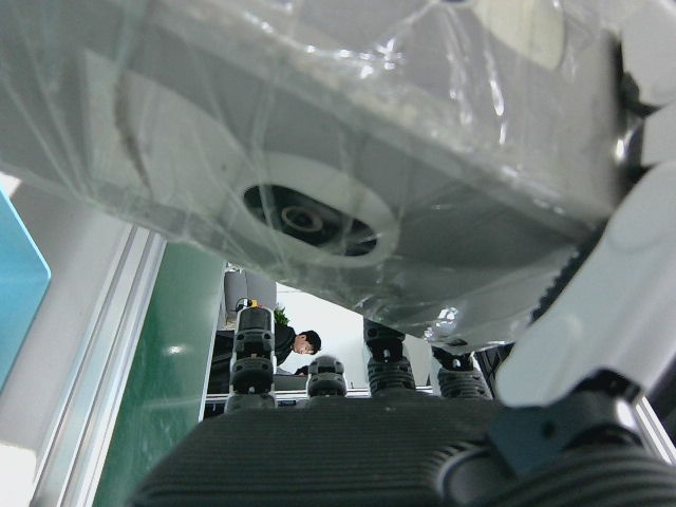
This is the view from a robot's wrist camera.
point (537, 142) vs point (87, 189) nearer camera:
point (537, 142)
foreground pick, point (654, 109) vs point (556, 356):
point (556, 356)
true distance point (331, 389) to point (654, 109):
15.9 cm
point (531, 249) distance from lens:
12.3 cm
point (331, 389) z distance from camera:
21.7 cm
